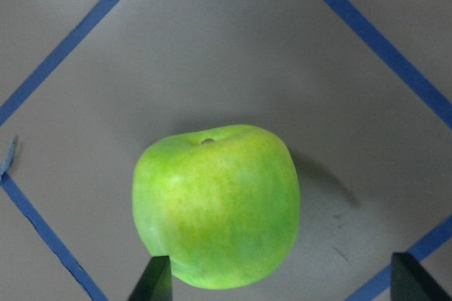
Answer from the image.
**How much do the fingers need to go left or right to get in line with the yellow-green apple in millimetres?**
26 to the left

